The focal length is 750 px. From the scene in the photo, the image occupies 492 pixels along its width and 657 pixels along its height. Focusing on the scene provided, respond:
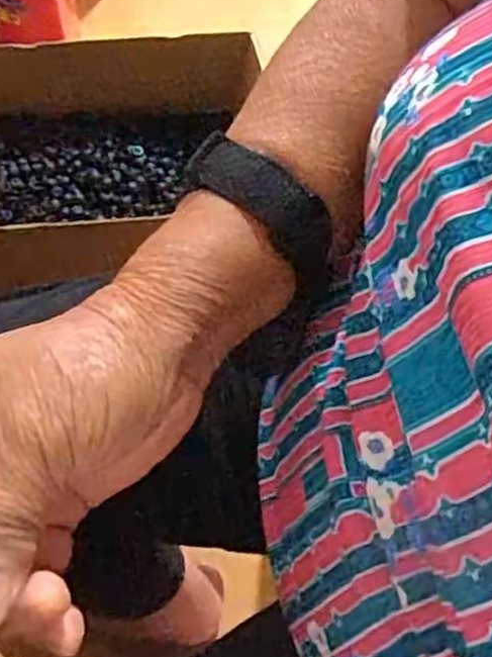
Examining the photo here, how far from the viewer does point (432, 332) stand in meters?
0.224

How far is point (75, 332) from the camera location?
248 millimetres

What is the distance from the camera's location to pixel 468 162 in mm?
199

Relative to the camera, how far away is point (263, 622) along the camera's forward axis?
0.425 metres

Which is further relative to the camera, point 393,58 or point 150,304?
point 393,58

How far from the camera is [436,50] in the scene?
228mm

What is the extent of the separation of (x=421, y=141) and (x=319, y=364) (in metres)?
0.119

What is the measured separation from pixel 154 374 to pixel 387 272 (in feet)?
0.274

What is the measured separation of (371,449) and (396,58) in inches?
6.04

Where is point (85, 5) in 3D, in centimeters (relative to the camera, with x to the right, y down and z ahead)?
(-28.1, -57.0, 128.0)

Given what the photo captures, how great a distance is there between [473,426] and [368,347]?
0.066 meters

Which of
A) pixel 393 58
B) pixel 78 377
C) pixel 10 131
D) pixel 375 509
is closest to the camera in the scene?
pixel 78 377

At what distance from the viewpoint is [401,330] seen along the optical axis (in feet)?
0.769

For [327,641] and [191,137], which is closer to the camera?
[327,641]

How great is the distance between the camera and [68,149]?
2.931 ft

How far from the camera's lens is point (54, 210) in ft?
2.766

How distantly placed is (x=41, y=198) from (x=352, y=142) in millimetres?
633

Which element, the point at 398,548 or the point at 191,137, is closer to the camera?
the point at 398,548

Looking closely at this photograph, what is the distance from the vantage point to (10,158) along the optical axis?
0.879 metres

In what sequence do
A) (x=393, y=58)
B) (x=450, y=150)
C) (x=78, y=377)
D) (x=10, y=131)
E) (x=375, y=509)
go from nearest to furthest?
1. (x=450, y=150)
2. (x=78, y=377)
3. (x=375, y=509)
4. (x=393, y=58)
5. (x=10, y=131)

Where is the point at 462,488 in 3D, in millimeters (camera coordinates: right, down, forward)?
(61, 44, 211)

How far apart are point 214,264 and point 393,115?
0.263 feet

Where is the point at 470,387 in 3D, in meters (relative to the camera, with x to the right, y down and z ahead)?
(0.064, 0.016, 0.212)
